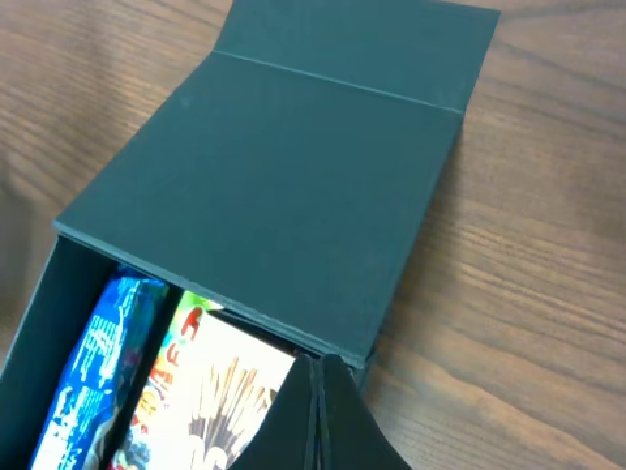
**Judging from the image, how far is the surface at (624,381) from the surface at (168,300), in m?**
About 0.296 m

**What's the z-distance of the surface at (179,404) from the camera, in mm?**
About 215 mm

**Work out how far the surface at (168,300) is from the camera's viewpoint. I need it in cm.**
About 31.2 cm

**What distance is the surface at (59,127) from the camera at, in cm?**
About 36.6 cm

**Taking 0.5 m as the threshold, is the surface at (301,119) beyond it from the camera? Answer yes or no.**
No

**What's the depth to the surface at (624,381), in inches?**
About 9.5 in

